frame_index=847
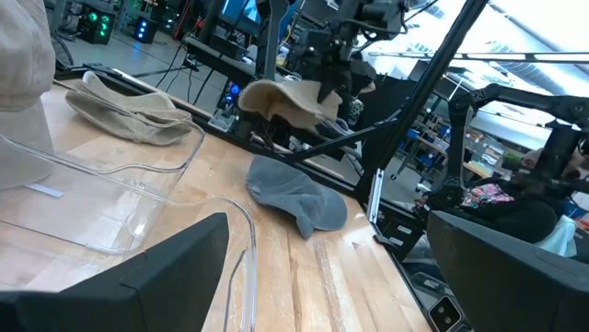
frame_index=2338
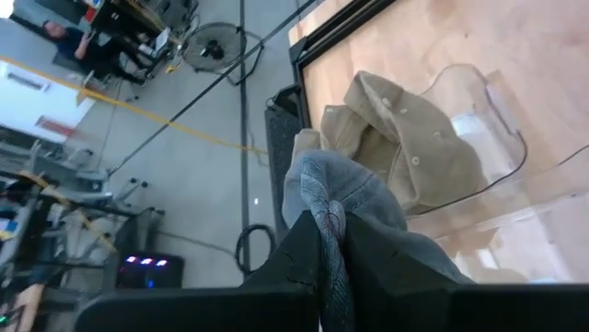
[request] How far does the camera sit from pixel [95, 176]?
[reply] Roughly 3.007 meters.
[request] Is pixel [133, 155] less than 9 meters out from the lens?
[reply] Yes.
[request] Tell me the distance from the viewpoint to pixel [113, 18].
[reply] Roughly 4.018 meters.
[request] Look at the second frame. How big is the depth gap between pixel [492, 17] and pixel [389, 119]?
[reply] Roughly 0.130 meters.
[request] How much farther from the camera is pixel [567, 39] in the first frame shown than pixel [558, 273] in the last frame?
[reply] 3.278 meters.
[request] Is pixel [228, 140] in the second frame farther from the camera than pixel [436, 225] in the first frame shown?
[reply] Yes.
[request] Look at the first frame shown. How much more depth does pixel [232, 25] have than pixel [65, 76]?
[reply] Roughly 0.575 meters.
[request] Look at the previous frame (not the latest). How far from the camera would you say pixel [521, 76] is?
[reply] Roughly 4.232 meters.
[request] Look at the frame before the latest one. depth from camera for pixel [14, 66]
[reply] Roughly 0.257 meters.
